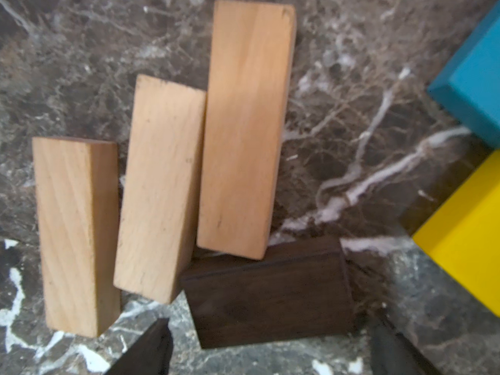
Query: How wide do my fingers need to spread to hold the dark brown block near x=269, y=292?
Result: 3 cm.
